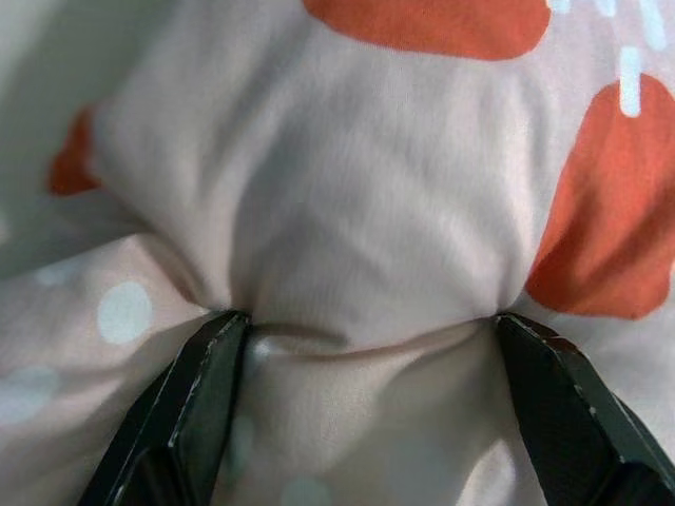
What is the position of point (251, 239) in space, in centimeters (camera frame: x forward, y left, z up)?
(9.7, 2.0, 0.3)

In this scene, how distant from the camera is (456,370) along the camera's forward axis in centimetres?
10.2

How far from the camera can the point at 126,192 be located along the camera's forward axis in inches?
3.54

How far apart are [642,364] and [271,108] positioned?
0.10 m

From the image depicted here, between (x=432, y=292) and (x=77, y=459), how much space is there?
0.08 m

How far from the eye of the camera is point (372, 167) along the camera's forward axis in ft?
0.27

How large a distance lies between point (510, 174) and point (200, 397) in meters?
0.07

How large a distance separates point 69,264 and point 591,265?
113mm

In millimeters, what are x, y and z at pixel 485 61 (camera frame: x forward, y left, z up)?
(84, -28, 38)

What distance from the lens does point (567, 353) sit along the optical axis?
8.6 centimetres

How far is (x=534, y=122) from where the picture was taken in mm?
86

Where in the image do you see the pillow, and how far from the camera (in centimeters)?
(359, 212), 8.4 centimeters

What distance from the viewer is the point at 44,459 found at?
0.261 ft

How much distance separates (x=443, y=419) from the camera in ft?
0.32

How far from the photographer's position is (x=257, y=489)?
0.296 feet
